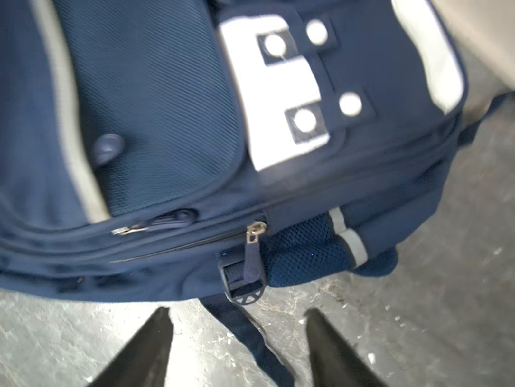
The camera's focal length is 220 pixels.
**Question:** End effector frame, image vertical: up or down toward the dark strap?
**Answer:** down

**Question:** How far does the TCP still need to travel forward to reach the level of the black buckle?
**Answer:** around 55 mm

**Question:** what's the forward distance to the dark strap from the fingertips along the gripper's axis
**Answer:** around 80 mm

